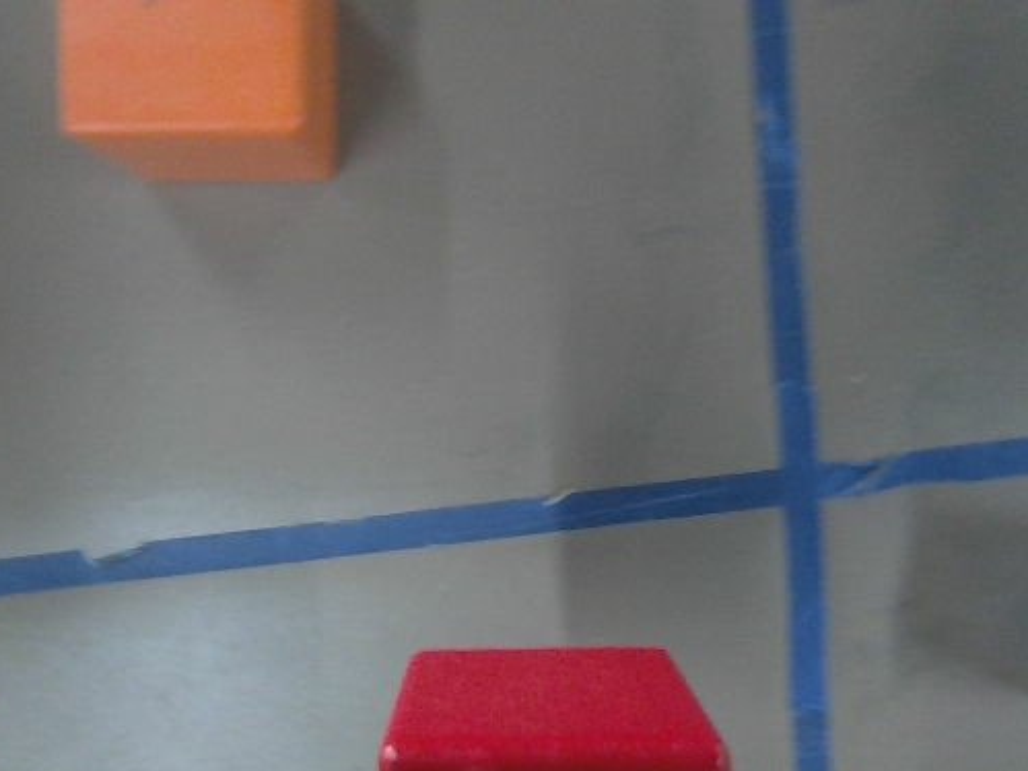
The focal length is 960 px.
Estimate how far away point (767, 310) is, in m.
0.247
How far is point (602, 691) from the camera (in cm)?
15.6
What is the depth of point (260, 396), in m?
0.249
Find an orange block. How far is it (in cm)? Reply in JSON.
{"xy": [190, 91], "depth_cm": 19.3}
